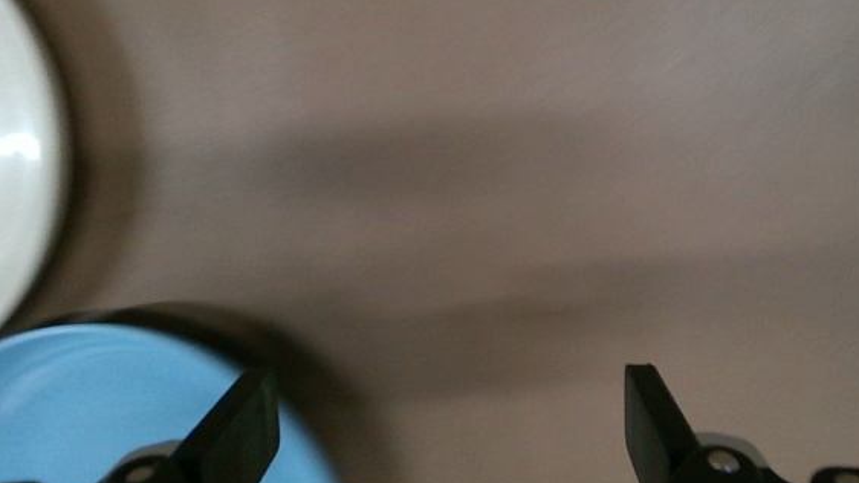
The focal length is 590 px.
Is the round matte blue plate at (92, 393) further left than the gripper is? Yes.
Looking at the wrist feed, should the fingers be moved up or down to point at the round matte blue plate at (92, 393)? Down, as the camera sees it.
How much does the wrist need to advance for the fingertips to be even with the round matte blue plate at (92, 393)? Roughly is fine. I'd say 81 mm.
